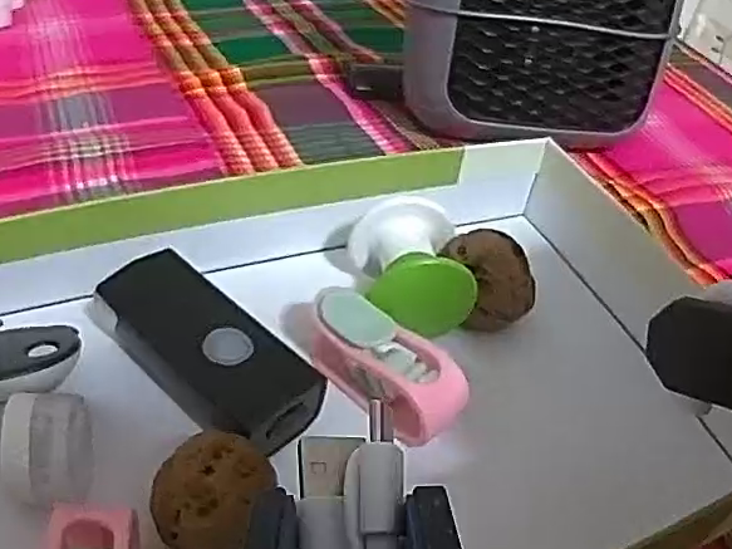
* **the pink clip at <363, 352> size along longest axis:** 4.8 cm.
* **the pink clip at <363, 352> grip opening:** 2.3 cm.
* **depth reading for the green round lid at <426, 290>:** 21.6 cm.
